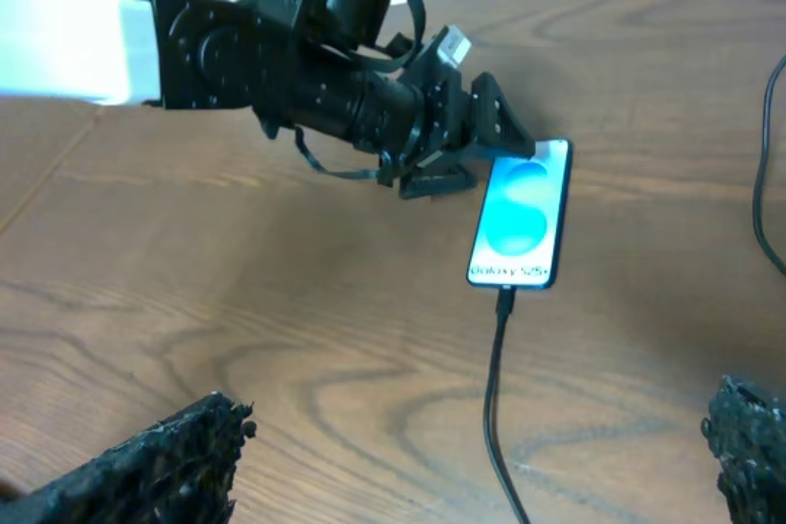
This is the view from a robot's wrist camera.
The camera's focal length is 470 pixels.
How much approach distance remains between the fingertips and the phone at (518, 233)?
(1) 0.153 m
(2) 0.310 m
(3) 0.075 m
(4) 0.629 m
2
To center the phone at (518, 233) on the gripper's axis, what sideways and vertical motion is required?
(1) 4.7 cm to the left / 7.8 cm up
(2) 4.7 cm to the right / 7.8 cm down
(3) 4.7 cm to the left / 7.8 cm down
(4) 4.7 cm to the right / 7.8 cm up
2
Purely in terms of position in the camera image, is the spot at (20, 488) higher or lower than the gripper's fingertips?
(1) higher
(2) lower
2
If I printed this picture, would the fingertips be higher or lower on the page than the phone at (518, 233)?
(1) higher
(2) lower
2
